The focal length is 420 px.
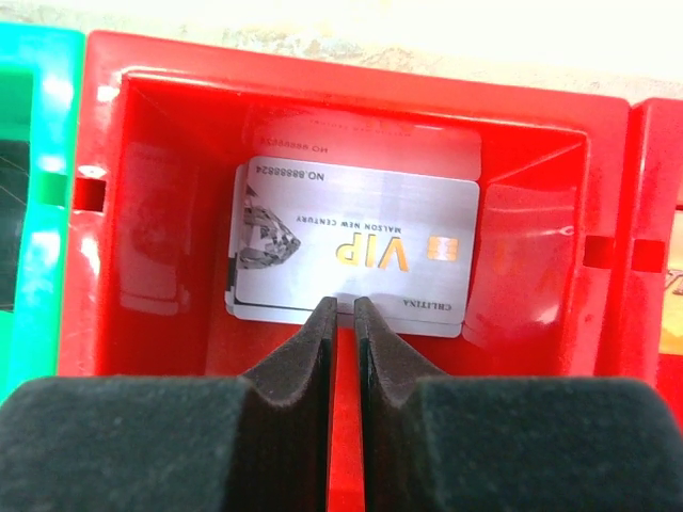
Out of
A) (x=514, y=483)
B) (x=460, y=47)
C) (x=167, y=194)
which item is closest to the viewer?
(x=514, y=483)

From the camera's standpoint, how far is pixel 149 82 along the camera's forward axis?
92 millimetres

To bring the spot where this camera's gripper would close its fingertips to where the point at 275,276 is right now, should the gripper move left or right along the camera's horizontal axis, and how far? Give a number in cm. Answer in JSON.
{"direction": "left", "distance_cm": 2.5}

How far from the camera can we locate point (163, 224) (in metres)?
0.111

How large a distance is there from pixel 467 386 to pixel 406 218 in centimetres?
12.2

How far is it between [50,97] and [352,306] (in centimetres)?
10.6

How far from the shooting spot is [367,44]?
161 mm

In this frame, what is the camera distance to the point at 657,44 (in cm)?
16.3

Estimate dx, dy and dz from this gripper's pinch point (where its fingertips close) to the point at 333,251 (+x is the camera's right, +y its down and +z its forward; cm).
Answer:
(-0.4, -2.0, 0.3)

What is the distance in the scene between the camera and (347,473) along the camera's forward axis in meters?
0.158

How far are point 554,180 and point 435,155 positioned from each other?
0.036 meters

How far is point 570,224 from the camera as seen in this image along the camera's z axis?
9.8 centimetres

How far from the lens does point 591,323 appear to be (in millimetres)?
94

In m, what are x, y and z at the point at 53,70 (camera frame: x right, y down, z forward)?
(-0.064, -0.042, 0.090)

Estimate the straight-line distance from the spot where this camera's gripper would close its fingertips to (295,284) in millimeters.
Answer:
20

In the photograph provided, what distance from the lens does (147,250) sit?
104 millimetres

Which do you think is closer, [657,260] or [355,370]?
[657,260]

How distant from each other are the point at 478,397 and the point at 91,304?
0.087 meters

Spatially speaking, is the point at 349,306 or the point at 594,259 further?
the point at 349,306

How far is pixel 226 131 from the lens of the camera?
121 mm

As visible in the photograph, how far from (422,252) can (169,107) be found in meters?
0.094

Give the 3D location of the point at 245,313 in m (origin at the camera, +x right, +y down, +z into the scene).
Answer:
(-0.037, 0.019, 0.152)

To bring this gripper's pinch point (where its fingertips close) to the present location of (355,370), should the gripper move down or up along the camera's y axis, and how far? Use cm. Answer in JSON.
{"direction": "down", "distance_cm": 2.5}

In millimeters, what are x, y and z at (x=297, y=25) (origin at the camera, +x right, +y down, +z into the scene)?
(-20, -91, 159)

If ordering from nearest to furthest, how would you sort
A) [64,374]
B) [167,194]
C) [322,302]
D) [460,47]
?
[64,374]
[167,194]
[322,302]
[460,47]

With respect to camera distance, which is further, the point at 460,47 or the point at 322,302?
the point at 460,47

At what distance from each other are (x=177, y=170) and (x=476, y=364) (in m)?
0.113
